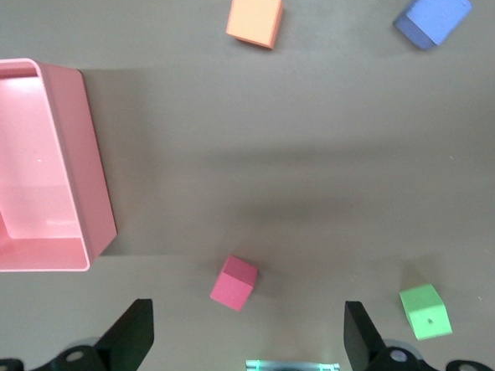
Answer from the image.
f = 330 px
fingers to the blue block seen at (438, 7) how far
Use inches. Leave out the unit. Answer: 17.2
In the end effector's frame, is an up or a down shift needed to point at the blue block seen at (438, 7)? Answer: up
